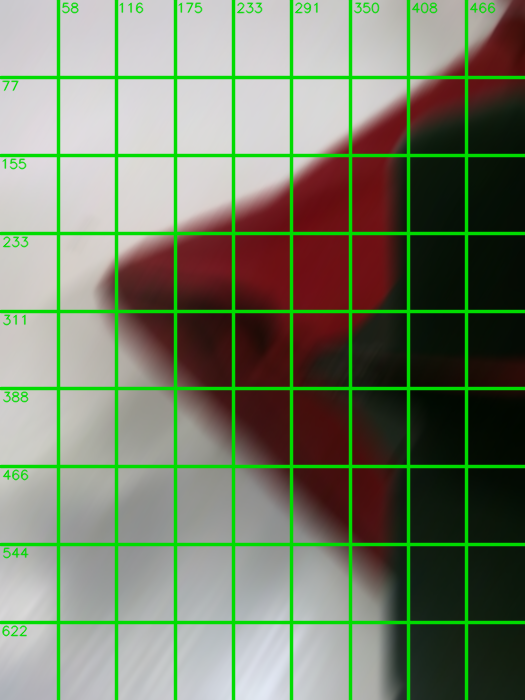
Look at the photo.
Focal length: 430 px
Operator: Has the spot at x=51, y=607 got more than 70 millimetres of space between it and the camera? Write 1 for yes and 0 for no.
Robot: 1
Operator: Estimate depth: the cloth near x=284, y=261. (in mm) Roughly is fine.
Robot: 229 millimetres
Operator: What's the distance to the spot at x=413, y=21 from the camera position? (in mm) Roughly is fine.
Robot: 443 millimetres
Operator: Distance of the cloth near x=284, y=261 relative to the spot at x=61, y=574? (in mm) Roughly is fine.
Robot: 170 millimetres
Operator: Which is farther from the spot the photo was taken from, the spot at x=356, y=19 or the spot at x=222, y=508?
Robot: the spot at x=356, y=19
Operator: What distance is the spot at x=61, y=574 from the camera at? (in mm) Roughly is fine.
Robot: 151 millimetres
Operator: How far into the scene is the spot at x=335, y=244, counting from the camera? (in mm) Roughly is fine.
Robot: 243 millimetres
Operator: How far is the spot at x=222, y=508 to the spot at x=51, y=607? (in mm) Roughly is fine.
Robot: 69 millimetres
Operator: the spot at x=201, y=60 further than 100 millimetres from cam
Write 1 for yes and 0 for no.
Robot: 1
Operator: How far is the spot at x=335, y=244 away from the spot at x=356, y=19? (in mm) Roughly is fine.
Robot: 296 millimetres
